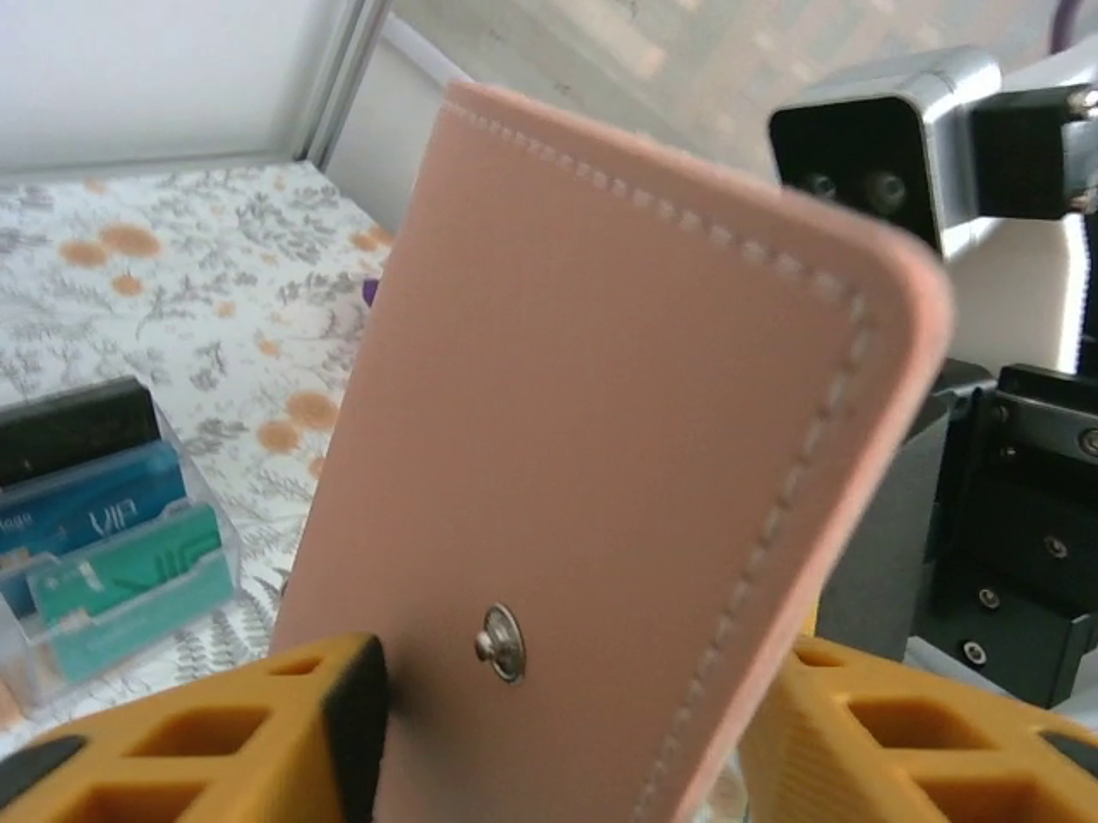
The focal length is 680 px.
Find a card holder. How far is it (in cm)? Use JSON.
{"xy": [105, 575], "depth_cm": 31.6}
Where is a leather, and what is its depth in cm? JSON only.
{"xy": [645, 367], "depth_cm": 6.4}
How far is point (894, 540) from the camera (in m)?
0.133
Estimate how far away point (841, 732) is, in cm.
6.3
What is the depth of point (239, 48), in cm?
66.4
